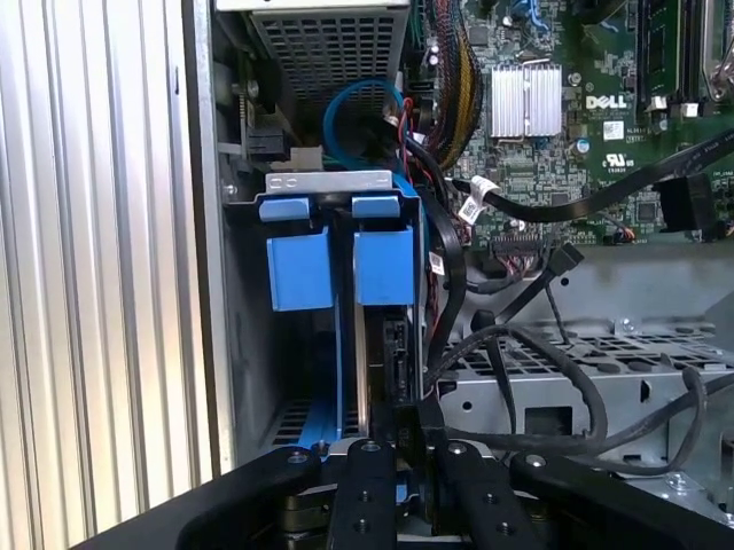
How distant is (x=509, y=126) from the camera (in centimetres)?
28.2

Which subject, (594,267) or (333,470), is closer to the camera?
(333,470)

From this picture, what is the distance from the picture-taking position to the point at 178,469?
0.326 meters

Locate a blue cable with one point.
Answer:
(345, 103)

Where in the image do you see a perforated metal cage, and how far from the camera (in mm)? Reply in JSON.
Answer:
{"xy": [608, 367], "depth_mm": 235}

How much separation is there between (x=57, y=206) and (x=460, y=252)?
28.1 centimetres

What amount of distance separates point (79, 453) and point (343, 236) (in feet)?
0.939

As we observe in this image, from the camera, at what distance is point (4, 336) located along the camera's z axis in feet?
1.037

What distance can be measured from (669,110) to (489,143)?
0.355 ft

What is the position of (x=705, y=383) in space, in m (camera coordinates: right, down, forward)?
(0.150, 0.046, 0.198)

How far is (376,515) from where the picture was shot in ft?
0.271

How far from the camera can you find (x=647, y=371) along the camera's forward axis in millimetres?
227

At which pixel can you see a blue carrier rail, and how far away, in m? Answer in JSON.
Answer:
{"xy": [345, 379], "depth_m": 0.199}

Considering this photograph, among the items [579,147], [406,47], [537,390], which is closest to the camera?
[537,390]

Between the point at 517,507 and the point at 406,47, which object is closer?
the point at 517,507

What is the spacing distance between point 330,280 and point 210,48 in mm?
86

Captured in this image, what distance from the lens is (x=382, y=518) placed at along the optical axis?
3.20 inches

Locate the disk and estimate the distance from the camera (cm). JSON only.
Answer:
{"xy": [392, 356], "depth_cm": 16.8}

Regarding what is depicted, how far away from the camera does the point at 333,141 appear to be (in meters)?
0.219

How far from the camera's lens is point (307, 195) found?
158 millimetres

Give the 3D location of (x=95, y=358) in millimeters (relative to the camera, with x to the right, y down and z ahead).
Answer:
(-192, 55, 318)
